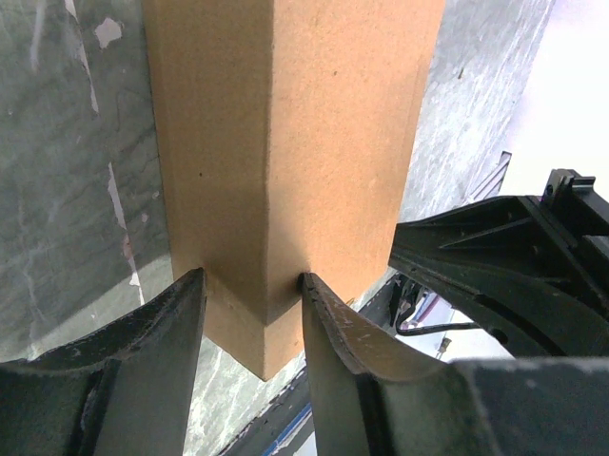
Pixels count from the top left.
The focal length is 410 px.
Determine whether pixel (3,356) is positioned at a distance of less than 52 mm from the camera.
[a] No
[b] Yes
a
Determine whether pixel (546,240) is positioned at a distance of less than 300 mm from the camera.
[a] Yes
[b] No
a
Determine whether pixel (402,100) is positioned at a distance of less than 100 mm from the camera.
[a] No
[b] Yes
a
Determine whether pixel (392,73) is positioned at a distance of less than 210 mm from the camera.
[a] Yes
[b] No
a
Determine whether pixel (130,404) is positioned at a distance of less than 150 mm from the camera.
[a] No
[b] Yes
b
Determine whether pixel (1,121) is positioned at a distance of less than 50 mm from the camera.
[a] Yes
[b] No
b
